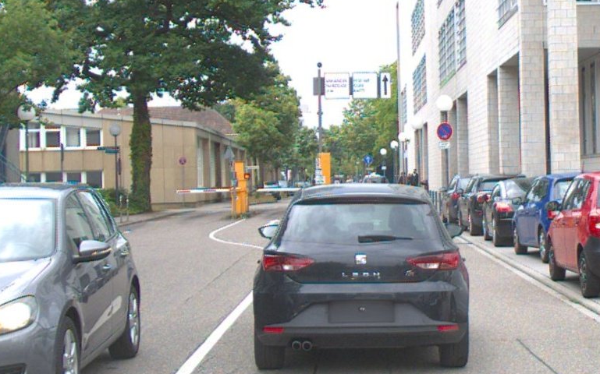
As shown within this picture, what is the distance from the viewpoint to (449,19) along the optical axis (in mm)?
61580

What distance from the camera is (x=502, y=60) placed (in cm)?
4087

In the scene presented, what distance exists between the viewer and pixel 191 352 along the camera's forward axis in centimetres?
1084

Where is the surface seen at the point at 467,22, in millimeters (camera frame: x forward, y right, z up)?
(52296, 6993, 6589)

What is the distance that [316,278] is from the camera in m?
9.23

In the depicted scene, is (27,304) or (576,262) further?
(576,262)

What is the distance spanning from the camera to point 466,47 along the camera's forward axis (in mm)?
54650

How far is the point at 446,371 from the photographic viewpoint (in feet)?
31.7

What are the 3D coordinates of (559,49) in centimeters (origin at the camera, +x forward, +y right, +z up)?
(3081, 641, 327)

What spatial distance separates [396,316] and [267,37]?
171ft

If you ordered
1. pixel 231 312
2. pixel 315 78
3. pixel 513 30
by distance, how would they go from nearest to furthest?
pixel 231 312, pixel 513 30, pixel 315 78

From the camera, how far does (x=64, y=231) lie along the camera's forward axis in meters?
9.13

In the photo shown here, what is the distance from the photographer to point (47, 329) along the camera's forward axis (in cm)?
809

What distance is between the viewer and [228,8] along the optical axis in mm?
59555

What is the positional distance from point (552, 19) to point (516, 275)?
13452 mm

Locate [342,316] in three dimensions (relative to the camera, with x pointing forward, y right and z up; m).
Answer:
(9.23, 0.32, -0.90)

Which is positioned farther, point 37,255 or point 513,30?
point 513,30

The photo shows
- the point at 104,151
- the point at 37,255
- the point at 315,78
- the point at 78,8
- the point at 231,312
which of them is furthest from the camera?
the point at 104,151

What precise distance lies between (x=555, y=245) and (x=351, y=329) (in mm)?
9083

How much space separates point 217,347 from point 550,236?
830 centimetres

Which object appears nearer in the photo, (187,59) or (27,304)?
(27,304)

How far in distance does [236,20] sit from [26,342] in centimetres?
5365

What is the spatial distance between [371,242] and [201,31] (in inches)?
2294
